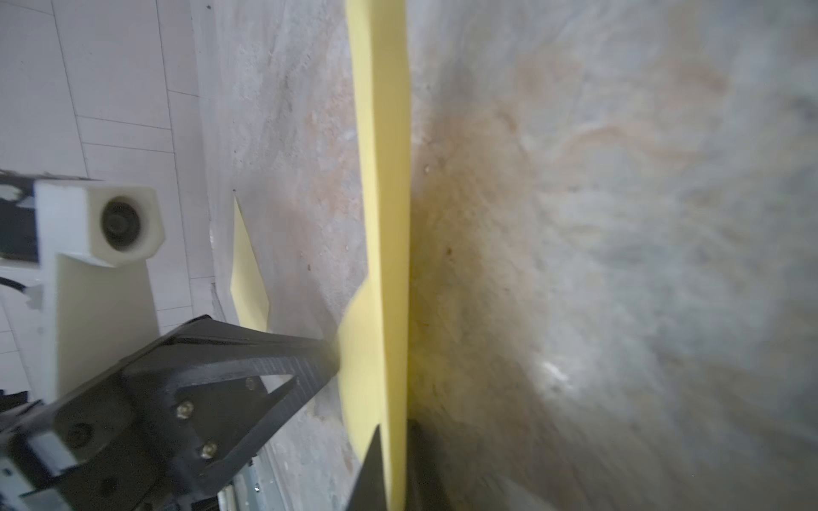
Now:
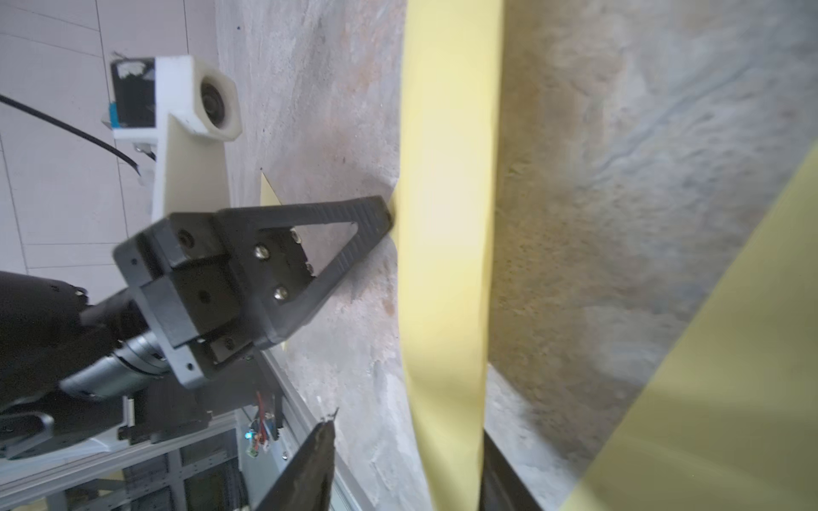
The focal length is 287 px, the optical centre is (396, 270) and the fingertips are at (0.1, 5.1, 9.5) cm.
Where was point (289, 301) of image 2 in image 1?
[217, 459]
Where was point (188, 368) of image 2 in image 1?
out of view
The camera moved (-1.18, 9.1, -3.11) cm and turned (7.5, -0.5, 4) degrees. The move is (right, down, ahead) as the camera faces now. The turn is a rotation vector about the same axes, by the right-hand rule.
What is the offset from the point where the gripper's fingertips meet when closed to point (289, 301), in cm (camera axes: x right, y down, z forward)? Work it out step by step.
Same point in image 1: (217, 459)
Lens distortion: small
With the camera's turn undone = (217, 459) rotated by (-7.5, 0.5, -4) degrees = (218, 531)
Disparity in y = 531 - 301 = 230 px
Pixels from centre = 531 - 270 = 261 px
Depth = (focal length · move down - pixels from centre · move ahead) / disparity = (287 · 9.1 - 261 · (-3.11)) / 230 = (2611.7 - (-811.71)) / 230 = 3423.41 / 230 = 14.9 cm
Right of the camera = (x - centre x) · depth / focal length = (289 - 396) · 14.9 / 287 = -5.6 cm
Down from the camera = (y - centre y) · depth / focal length = (301 - 270) · 14.9 / 287 = 1.6 cm
From the fingertips = (right, down, depth) - fingertips = (-5.6, 1.6, 14.9) - (0.1, 5.1, 9.5) = (-5.7, -3.5, 5.4) cm
Is that point where the fingertips would close? no
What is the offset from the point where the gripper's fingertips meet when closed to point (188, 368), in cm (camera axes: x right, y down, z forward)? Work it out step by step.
Same point in image 1: out of view, so can't triangulate
Estimated depth ≈ 12.5 cm
Right of the camera ≈ -9.1 cm
Down from the camera ≈ 4.0 cm
From the fingertips = (right, down, depth) - fingertips = (-9.1, 4.0, 12.5) - (0.1, 5.1, 9.5) = (-9.2, -1.1, 3.0) cm
Is that point where the fingertips would close? no
